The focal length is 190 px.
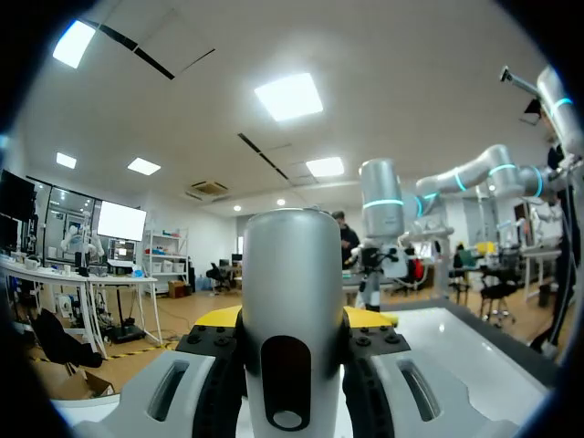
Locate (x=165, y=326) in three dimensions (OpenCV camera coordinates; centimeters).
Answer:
(-176.9, 136.0, 190.5)

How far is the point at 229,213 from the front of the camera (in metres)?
5.720

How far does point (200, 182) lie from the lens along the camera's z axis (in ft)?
12.427

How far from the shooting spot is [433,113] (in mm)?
1730

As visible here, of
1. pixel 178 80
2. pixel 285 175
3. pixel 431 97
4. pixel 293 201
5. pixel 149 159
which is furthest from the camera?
pixel 293 201

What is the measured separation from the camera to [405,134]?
230.7 cm

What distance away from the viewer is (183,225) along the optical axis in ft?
14.953

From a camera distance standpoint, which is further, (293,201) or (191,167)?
(293,201)

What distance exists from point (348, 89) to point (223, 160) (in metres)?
2.285

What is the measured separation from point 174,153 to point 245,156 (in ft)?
4.023

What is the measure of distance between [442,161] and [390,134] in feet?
5.132

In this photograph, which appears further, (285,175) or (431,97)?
(285,175)

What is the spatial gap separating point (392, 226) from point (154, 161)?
376.7 cm

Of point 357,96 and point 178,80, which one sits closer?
point 178,80

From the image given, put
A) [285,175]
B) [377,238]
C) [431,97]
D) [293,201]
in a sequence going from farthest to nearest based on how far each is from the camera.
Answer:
1. [293,201]
2. [285,175]
3. [431,97]
4. [377,238]

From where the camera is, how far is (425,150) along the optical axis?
2.585 metres

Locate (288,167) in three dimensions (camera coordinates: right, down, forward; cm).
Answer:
(-14.5, -107.6, 346.7)

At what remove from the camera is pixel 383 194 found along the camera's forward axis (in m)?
0.407

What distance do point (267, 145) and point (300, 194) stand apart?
2.027 m

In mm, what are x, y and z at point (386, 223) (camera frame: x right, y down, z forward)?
(200, -6, 399)

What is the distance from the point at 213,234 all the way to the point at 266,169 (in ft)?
9.892

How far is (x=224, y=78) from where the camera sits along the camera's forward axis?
55.70 inches

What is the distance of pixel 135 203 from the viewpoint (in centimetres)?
380.8
